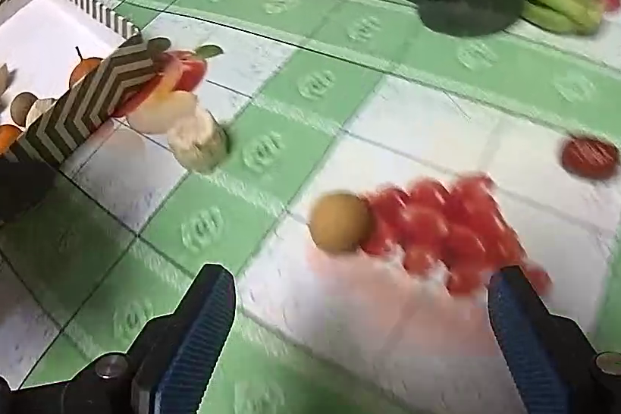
Q: In terms of the image's left and right, which way does the brown fruit located at x=586, y=157 go to reach the yellowish fruit located at x=342, y=222?
A: left
Q: The yellowish fruit located at x=342, y=222 doesn't move. Which direction in the frame, up or down, does the brown fruit located at x=586, y=157 have to travel to reach it?
A: down
Q: Is the yellowish fruit located at x=342, y=222 less broad than 2 inches?
A: yes
